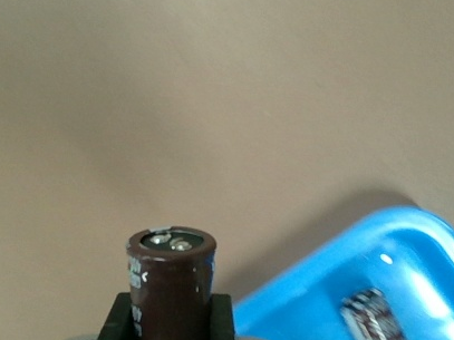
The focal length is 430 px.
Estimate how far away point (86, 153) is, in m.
0.328
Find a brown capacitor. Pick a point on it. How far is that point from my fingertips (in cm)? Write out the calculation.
Where the fingertips would meet: at (172, 334), depth ~ 16.4 cm
Brown capacitor: at (171, 289), depth ~ 13.2 cm
Forward = object depth - fingertip depth = 13.2 - 16.4 = -3.2 cm
Right of the fingertips ~ 0.2 cm
Down from the fingertips ~ -2.6 cm
Total distance = sqrt(forward**2 + right**2 + down**2) = sqrt((-3.2)**2 + 0.2**2 + (-2.6)**2) = 4.1 cm
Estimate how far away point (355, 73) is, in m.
0.291
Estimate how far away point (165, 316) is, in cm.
13.4
